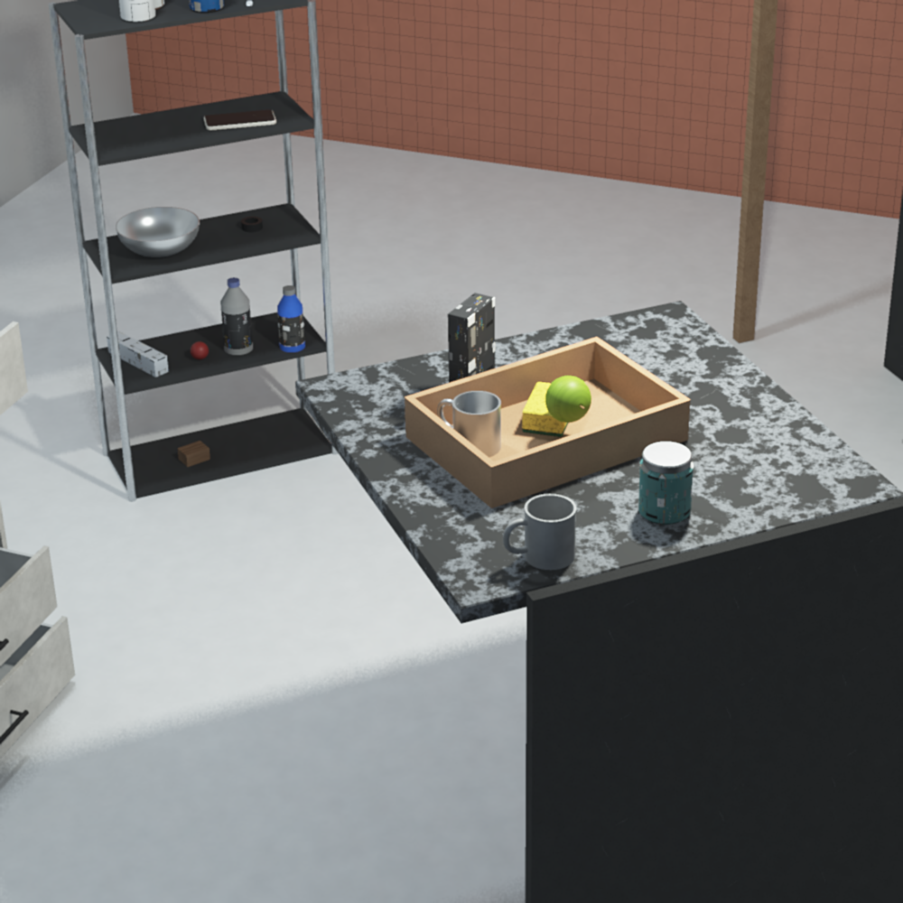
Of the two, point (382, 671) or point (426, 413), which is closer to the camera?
point (426, 413)

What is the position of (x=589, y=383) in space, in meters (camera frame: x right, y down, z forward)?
(0.235, -0.116, 3.432)

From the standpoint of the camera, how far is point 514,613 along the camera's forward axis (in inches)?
173.11

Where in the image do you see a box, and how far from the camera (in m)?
(471,337), 3.293 m

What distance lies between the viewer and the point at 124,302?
573.3 centimetres

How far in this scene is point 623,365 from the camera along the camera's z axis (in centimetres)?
335.3

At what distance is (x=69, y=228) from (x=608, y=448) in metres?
3.383

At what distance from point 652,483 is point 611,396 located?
39.8 cm

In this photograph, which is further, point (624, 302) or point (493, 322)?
point (624, 302)

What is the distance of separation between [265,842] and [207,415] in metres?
1.640

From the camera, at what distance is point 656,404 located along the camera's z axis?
129.90 inches

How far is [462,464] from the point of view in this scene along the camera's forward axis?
10.313 ft

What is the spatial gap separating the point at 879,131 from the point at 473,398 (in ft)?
10.377

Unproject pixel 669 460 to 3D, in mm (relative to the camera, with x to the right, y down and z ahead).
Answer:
(327, 13, 3014)

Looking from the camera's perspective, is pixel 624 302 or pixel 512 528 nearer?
pixel 512 528

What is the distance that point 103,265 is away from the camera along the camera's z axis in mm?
4493

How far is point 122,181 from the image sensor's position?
21.262 feet

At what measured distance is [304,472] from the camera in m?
4.917
